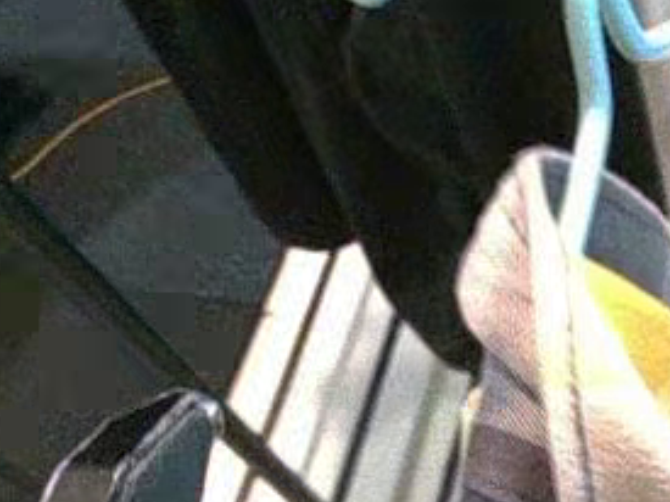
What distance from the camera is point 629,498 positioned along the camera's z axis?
9.6 centimetres

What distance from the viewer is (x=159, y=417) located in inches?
3.84

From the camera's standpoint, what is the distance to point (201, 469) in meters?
0.104

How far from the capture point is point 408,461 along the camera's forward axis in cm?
103.0

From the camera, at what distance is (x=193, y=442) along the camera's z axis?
0.101 meters

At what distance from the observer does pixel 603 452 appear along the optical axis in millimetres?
96

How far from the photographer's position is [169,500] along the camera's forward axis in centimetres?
9.4
